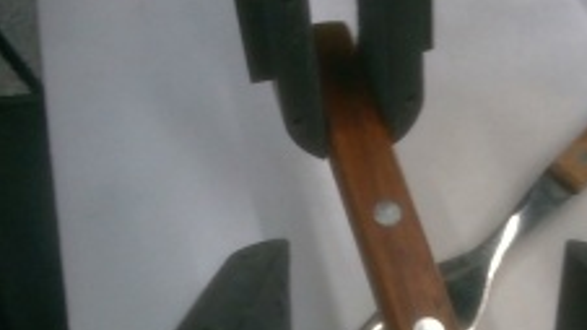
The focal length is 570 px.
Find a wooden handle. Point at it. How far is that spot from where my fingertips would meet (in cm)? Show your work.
Where the fingertips would meet: pixel (417, 275), depth ≈ 11.2 cm
Wooden handle: pixel (403, 274), depth ≈ 11.2 cm
Forward = object depth - fingertip depth = 11.2 - 11.2 = 0.0 cm
Right of the fingertips ≈ -0.3 cm
Down from the fingertips ≈ 0.0 cm
Total distance = √(forward² + right² + down²) = √(0.0² + (-0.3)² + 0.0²) = 0.3 cm
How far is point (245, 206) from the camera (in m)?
0.177
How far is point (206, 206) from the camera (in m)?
0.176
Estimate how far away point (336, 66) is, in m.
0.140
